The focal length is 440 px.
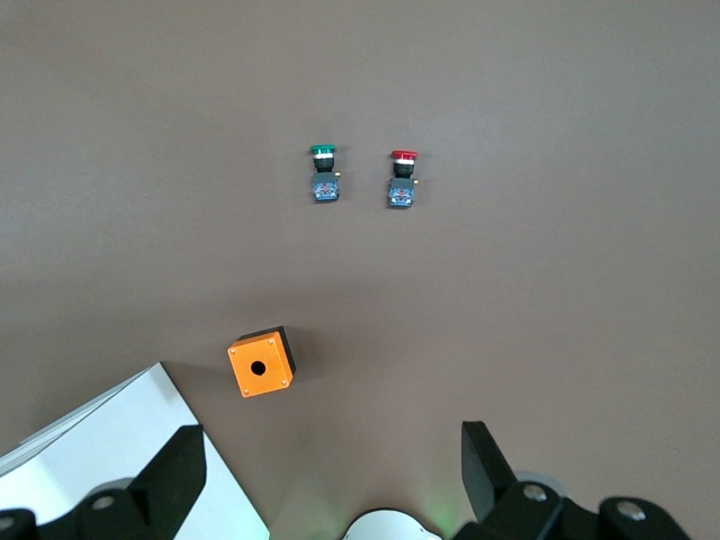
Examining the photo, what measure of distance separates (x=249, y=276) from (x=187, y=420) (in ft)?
0.821

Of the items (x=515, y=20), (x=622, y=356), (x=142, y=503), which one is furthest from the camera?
(x=622, y=356)

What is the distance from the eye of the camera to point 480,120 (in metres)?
0.622

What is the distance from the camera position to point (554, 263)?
651 millimetres

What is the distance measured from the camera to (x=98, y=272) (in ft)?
2.227

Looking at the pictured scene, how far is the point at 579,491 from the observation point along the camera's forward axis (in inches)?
27.90

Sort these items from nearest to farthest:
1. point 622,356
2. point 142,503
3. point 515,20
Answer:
point 142,503 < point 515,20 < point 622,356

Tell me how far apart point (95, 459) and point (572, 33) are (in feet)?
2.653

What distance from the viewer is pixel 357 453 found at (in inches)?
28.05

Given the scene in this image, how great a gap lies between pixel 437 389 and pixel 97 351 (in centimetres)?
55.1

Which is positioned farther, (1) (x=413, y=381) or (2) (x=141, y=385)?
(1) (x=413, y=381)

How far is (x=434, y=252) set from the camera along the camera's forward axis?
65.5 cm

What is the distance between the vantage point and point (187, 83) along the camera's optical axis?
628 millimetres

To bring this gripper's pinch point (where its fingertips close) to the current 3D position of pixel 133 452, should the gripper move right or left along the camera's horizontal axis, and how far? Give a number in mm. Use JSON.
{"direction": "left", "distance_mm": 276}

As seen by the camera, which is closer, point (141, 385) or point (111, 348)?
point (141, 385)

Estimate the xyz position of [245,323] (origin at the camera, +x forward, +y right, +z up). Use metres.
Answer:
(0.683, -0.183, -0.081)

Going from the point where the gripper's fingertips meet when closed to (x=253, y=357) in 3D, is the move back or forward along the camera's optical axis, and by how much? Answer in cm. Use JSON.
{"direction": "forward", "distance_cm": 46.2}

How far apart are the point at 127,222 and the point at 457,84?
0.532 metres

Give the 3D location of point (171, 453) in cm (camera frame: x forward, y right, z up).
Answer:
(12.7, -5.6, -5.3)

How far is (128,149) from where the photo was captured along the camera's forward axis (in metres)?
0.647

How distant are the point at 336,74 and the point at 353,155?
0.379 ft

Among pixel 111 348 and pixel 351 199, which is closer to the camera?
pixel 351 199

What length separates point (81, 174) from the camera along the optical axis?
65.6cm

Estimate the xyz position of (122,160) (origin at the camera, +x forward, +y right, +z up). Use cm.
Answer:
(64.9, -36.2, 16.8)

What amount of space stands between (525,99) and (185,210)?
1.726 ft

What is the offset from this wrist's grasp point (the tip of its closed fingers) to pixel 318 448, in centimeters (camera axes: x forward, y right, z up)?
(55.0, -6.1, -23.0)

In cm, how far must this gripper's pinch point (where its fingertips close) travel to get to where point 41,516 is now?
42.0
